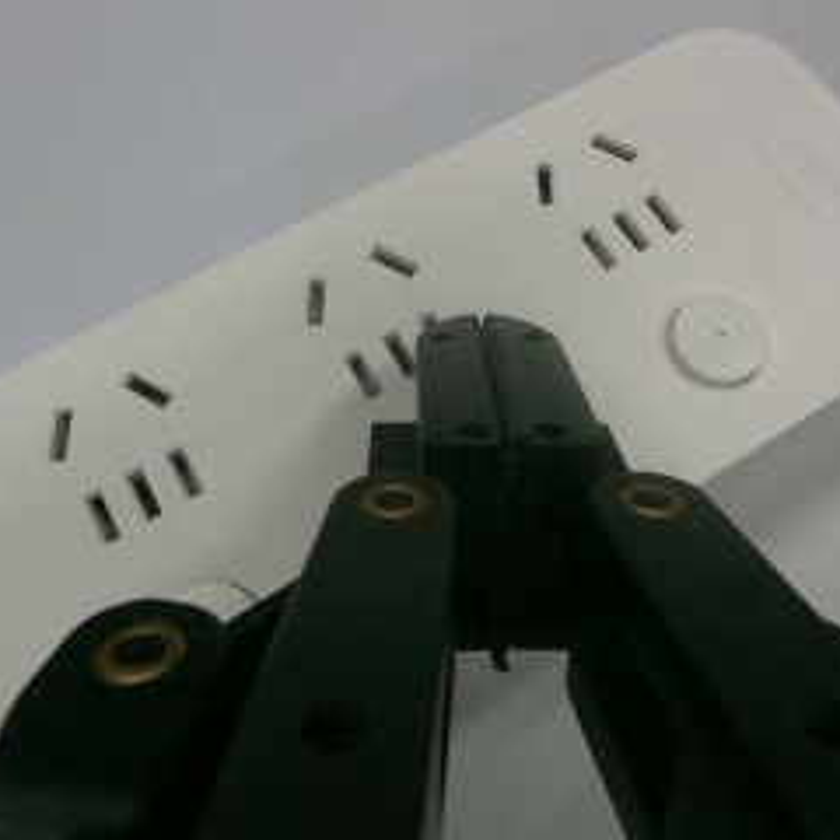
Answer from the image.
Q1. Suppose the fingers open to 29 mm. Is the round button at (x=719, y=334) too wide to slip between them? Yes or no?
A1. No

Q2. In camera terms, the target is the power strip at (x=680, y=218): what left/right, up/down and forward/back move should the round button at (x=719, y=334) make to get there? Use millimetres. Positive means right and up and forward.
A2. (-3, 20, 8)

